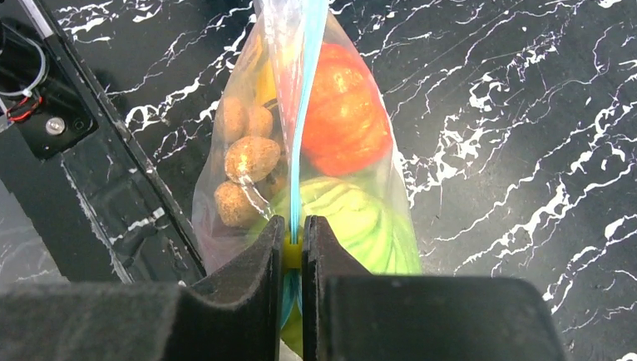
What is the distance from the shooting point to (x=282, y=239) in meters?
0.122

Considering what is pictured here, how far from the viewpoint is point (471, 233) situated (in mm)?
354

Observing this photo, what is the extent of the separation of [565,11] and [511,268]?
0.946ft

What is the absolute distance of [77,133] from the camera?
1.220 feet

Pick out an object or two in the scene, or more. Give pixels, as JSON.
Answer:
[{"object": "teal zipper", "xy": [303, 102]}]

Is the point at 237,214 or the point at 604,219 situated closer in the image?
the point at 237,214

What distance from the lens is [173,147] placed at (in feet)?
1.223

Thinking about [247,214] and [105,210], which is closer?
[247,214]

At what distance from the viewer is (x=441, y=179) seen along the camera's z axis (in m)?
0.364

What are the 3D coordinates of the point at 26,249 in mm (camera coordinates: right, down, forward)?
(-293, 69, 357)

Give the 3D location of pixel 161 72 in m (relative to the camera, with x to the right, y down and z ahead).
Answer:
(-0.169, -0.116, 0.387)

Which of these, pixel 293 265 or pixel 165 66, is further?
pixel 165 66

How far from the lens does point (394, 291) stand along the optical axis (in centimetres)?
3.3

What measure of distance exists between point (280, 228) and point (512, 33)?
0.387 meters

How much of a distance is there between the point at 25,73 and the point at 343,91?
354mm

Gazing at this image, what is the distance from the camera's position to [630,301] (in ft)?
1.121

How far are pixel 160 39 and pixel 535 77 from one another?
1.335 ft

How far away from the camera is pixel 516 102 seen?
377 millimetres
